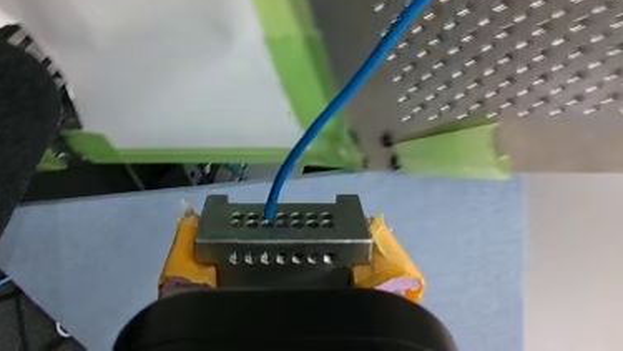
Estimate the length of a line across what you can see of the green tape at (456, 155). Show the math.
True span: about 7.5 cm
Opposite edges: (404, 170), (496, 151)
Span in pixels = sqrt((496 - 404)^2 + (170 - 151)^2) = 94 px
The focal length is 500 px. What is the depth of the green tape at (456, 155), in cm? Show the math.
Depth = focal length * true span / span in pixels = 500 * 7.5 / 94 = 39.9 cm
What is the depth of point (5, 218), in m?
0.45
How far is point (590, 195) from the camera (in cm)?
45.7
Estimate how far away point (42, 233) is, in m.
0.59
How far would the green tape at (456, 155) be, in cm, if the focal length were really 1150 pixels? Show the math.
Depth = focal length * true span / span in pixels = 1150 * 7.5 / 94 = 91.8 cm
